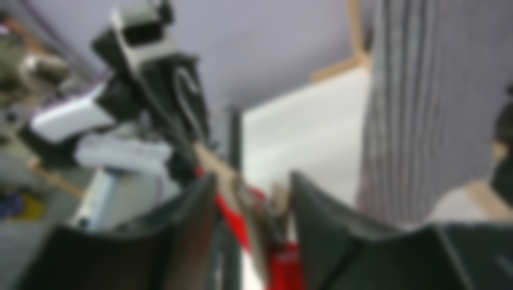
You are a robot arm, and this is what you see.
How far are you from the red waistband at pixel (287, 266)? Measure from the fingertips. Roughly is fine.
Approximately 0.05 m.
